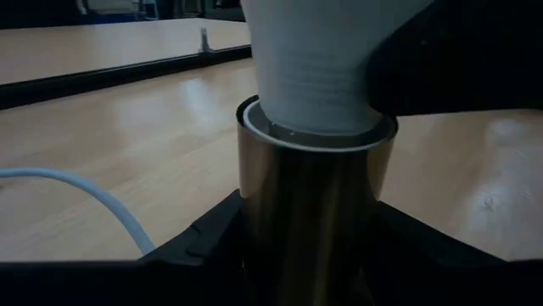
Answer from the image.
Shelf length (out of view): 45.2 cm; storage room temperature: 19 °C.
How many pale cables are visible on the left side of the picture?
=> One pale cable is visible.
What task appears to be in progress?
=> It appears that a pale, tapered object is being inserted into or removed from a shiny cylinder.
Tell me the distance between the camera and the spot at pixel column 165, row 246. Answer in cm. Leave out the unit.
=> 6.4
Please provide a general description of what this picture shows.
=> The picture shows a pale, tapered object partly inside a shiny metallic cylinder, with dark gripper parts around them, above a light wood-toned surface on which a pale cable lies at the left.
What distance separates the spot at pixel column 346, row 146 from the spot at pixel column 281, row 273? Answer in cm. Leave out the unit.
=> 3.9
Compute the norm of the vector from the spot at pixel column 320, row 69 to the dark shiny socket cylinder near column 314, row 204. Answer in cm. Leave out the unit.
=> 3.0
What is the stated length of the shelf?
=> The stated length of the shelf is 45.2 cm.
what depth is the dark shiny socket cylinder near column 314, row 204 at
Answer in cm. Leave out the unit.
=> 6.3
